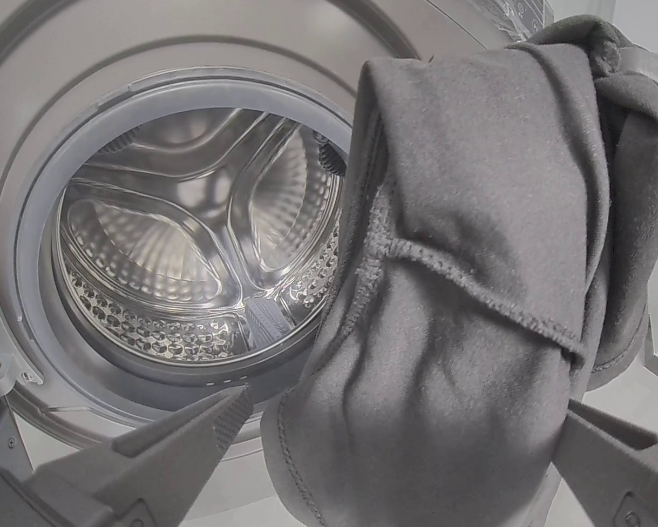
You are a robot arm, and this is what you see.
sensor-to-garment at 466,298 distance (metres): 0.061
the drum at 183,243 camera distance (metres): 0.469
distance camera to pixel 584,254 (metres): 0.052
